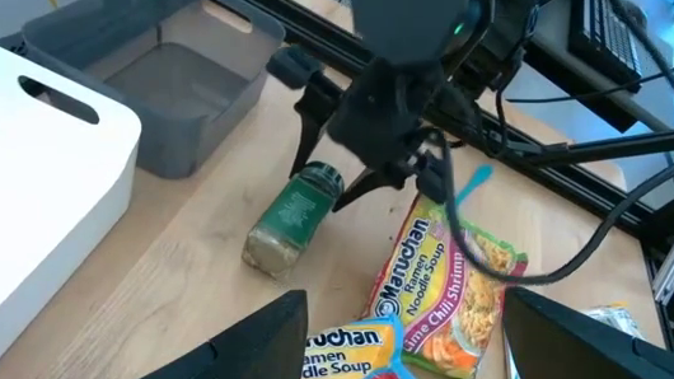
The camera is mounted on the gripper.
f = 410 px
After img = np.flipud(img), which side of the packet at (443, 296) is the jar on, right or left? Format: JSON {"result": "left"}
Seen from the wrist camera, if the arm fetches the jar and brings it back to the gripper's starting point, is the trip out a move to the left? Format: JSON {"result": "yes"}
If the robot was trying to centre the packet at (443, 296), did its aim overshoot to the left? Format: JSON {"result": "yes"}
